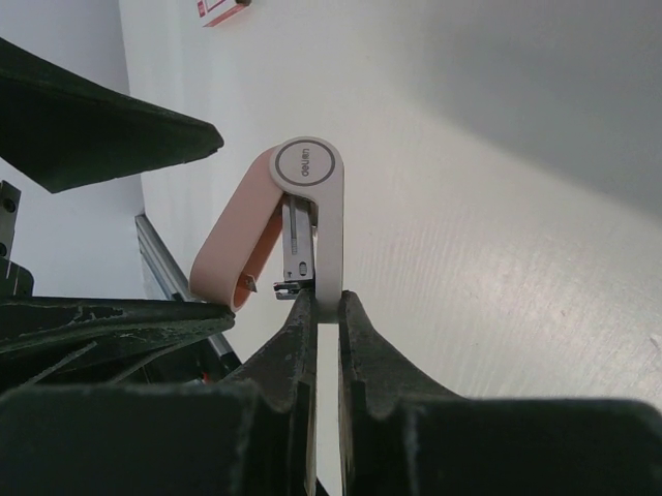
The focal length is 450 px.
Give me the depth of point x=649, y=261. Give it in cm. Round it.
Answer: 13 centimetres.
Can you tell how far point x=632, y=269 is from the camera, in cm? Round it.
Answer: 14 centimetres.
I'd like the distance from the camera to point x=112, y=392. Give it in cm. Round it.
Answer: 3 centimetres.
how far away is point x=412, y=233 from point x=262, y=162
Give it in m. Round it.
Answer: 0.09 metres.
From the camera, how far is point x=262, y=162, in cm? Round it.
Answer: 16 centimetres.
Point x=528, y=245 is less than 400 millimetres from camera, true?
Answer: Yes.
